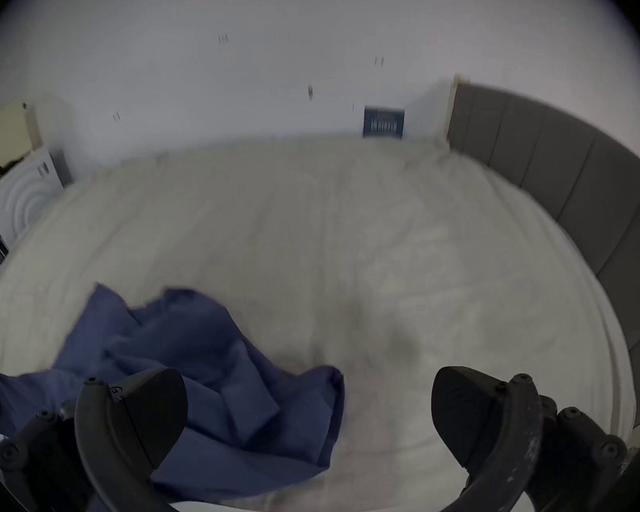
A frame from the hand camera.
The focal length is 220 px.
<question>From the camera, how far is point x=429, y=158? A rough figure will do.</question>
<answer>589 mm</answer>
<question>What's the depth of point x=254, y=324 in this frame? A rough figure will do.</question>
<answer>225 mm</answer>
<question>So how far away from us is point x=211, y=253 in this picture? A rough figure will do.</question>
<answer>299 mm</answer>
